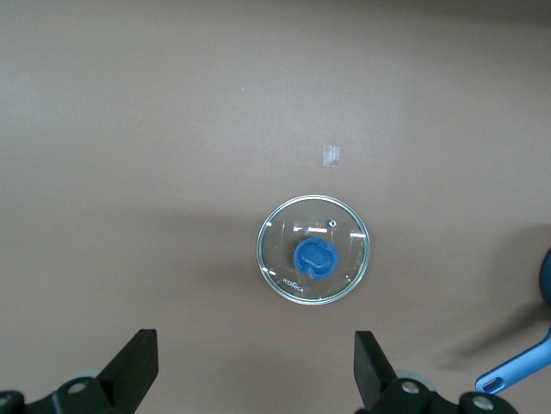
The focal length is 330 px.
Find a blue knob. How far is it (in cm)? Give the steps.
Position in the image: (316, 256)
Edge pixels: (297, 248), (335, 269)
Apparent span = √((335 − 297)² + (269 − 248)²) = 43 px
True span ≈ 5.9 cm
Depth = focal length × true span / apparent span = 330 × 5.9 / 43 = 45.3 cm
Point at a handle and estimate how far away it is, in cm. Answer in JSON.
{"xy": [535, 358], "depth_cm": 43.5}
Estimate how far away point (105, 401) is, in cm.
9.6
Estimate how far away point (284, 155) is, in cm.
49.4
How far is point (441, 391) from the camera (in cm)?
54.5
